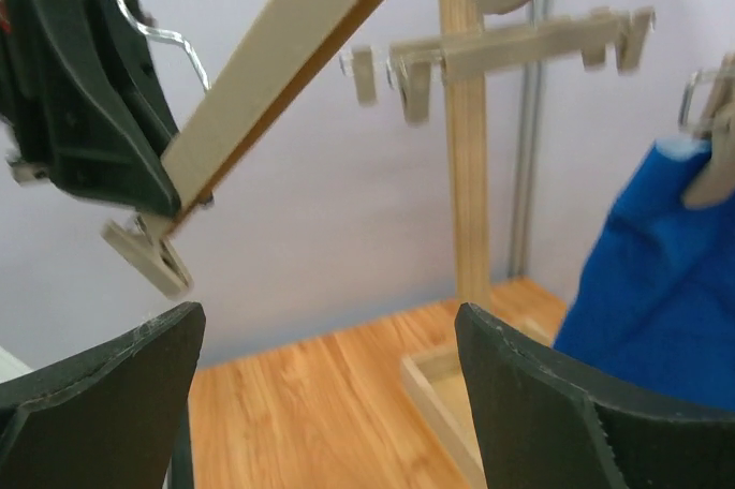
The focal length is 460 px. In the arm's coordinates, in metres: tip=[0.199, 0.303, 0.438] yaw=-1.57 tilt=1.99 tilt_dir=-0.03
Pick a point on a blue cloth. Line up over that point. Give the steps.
Blue cloth: pixel (685, 322)
Spot straight below the gripper: below the picture
Error right in the picture ≈ 0.161 m
Error up in the picture ≈ 0.054 m
Picture right, in the arm's axes = (cos(yaw), sin(yaw)) = (cos(-1.57), sin(-1.57)) = (0.001, -1.000)
Picture up, in the arm's axes = (-sin(yaw), cos(yaw)) = (1.000, 0.001)
Move = error right × picture right + error up × picture up = 0.161 × (0.001, -1.000) + 0.054 × (1.000, 0.001) = (0.054, -0.161) m
New position = tip + move = (0.199, 0.303) + (0.054, -0.161) = (0.253, 0.142) m
Distance to move = √(0.054² + (-0.161)²) = 0.170 m
Already lined up (within 0.02 m)? 0.170 ≥ 0.02, so no
